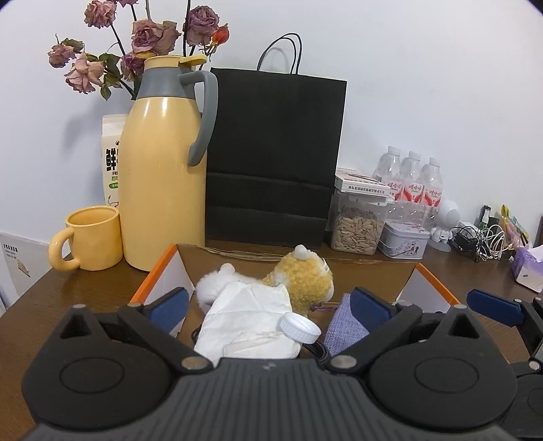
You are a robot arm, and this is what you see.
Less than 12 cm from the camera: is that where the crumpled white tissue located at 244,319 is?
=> no
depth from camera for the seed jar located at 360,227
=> 46.9 cm
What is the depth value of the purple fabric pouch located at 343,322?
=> 23.0 cm
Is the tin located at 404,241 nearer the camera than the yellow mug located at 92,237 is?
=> no
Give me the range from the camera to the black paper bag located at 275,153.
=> 44.0 cm
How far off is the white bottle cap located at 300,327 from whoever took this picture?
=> 16.6 cm
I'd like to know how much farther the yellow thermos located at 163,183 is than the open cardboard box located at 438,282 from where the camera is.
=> 4.9 cm
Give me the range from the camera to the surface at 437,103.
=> 49.2 cm
